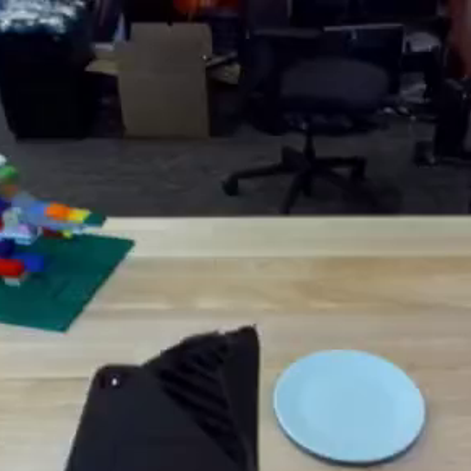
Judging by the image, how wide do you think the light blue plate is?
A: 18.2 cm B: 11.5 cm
B
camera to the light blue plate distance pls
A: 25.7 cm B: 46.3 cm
B
